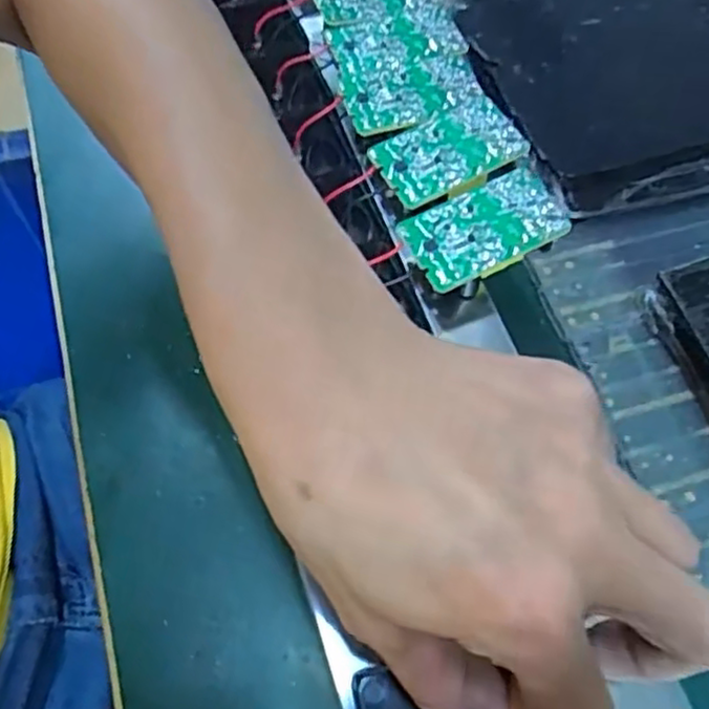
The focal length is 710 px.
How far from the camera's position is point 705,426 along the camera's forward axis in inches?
13.39

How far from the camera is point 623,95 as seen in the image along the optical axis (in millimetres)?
422

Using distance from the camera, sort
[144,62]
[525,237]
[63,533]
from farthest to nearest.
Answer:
[63,533], [525,237], [144,62]

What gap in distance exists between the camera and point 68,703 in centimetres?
42.5

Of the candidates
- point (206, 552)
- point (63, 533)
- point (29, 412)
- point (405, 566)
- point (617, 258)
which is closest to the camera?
point (405, 566)

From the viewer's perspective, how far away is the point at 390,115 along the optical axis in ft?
1.06

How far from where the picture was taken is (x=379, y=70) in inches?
13.28

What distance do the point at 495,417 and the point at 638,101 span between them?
31.7cm

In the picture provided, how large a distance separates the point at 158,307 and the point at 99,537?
0.419 ft

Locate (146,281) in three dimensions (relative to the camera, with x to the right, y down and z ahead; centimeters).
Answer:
(-11.8, -4.1, 40.2)

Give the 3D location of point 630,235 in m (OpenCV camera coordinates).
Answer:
(0.154, -0.066, 0.396)

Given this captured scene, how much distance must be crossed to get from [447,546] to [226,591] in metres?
0.17

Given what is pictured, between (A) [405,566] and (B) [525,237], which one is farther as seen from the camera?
(B) [525,237]

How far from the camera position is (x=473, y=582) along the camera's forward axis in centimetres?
16.9

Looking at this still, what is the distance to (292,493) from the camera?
0.19 metres

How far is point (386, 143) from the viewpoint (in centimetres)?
31.5

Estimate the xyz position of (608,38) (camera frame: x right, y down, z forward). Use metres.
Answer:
(0.158, -0.197, 0.442)

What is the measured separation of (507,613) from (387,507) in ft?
0.12

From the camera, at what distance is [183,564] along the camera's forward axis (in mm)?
317

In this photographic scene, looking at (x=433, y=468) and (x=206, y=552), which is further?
(x=206, y=552)

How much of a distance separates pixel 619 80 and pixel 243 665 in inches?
15.08

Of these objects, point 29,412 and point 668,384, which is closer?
point 668,384

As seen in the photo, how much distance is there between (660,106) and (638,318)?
141mm
